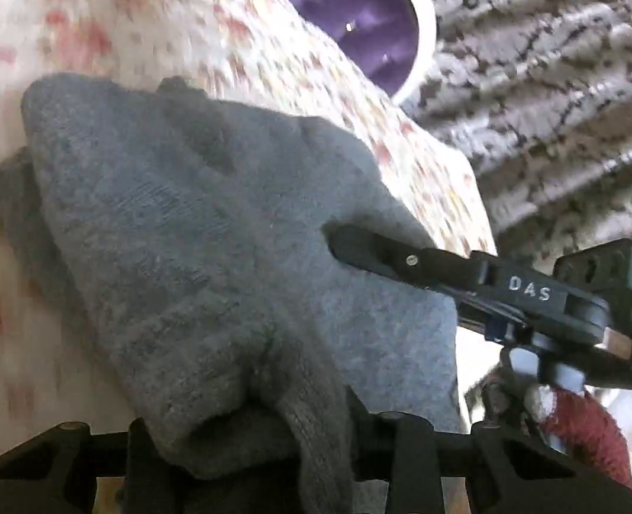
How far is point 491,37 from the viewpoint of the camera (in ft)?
2.353

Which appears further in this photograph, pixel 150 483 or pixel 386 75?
pixel 386 75

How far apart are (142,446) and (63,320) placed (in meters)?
0.072

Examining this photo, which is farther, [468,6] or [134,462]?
[468,6]

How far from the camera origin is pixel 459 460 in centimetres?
8.7

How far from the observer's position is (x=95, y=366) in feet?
0.430

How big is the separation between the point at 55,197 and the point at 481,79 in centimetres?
88.7

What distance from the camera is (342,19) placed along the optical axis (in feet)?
2.055

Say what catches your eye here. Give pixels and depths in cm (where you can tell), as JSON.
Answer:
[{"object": "dark patterned wall covering", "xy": [613, 47], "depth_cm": 68.6}, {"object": "grey sock", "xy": [193, 254]}, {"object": "dark red sleeve", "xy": [590, 432]}]

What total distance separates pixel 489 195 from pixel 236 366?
0.978m

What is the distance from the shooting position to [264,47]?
16.11 inches

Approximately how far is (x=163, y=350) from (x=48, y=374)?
0.063 metres

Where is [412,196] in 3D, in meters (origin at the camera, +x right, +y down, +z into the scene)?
(0.123, -0.078, 0.552)

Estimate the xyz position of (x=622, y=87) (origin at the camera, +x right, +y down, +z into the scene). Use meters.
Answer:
(0.649, -0.368, 0.714)

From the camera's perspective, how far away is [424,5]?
0.663 meters

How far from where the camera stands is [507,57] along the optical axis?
74.4 cm

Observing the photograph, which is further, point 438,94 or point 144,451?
point 438,94

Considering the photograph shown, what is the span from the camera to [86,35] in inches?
8.20
